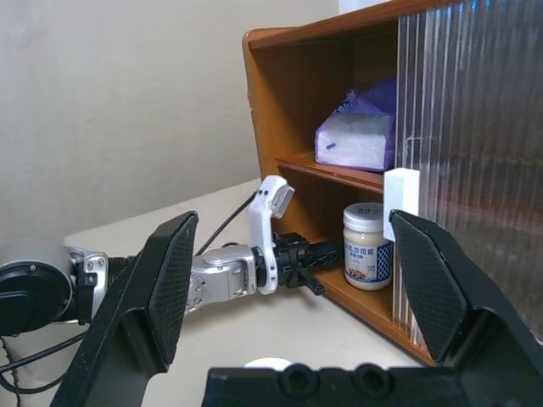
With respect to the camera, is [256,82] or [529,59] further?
[256,82]

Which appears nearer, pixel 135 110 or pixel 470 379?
pixel 470 379

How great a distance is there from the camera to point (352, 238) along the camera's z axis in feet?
1.153

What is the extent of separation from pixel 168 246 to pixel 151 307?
0.75 inches

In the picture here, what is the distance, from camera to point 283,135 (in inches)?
15.72

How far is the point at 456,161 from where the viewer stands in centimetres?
21.4

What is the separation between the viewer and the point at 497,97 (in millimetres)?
185

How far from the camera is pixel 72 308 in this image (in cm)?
27.7

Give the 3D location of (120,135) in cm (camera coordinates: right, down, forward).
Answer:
(-39.9, -18.4, 90.6)

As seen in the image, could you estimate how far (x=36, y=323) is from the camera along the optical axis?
0.838ft

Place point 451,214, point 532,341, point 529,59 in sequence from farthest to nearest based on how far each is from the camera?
point 451,214, point 529,59, point 532,341

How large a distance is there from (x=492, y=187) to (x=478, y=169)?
0.014 m

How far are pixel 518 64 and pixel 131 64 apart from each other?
903 millimetres

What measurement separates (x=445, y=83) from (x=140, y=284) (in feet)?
0.696

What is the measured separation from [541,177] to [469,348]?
16.0 centimetres

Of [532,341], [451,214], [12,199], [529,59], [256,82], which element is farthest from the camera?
[12,199]

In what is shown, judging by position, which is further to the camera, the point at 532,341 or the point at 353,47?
the point at 353,47

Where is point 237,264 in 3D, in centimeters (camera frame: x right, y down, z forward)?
(-3.0, 6.4, 34.5)

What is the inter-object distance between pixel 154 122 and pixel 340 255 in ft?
2.426

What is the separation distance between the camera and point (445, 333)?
0.075 metres

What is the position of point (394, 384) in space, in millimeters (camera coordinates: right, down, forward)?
(23, 33, 61)

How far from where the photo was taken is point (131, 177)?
953 millimetres

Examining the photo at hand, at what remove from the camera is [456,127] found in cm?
20.8
